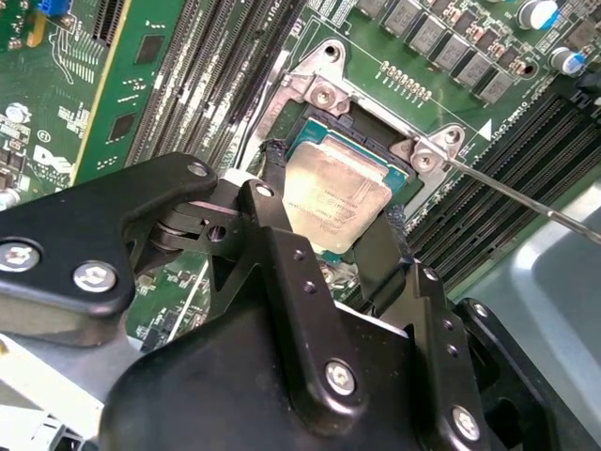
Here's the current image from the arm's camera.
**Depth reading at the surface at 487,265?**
About 17.5 cm

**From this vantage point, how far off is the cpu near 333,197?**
About 14.5 cm

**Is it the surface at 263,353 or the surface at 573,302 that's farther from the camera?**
The surface at 573,302

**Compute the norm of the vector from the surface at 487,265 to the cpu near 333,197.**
About 8.6 cm

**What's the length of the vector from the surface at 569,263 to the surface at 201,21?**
About 16.8 cm

